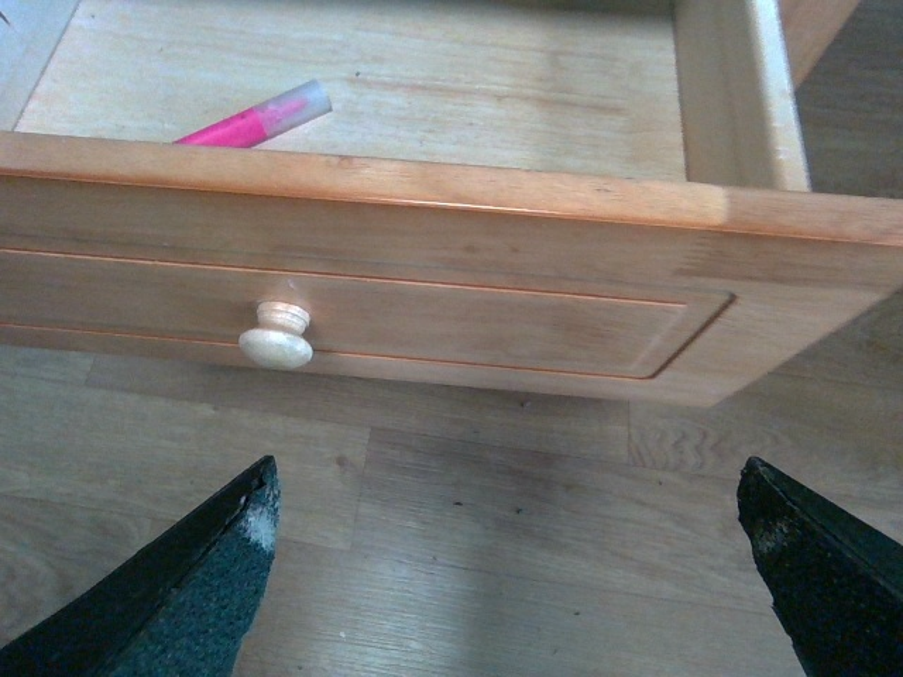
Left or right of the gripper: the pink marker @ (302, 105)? left
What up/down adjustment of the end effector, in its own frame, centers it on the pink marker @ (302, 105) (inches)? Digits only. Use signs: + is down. -1.4
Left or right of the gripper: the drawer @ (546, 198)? right
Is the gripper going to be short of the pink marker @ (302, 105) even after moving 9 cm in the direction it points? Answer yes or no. Yes.
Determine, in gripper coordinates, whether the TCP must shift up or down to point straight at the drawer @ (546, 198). up
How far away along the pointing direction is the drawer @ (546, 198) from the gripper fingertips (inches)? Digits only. 2.4
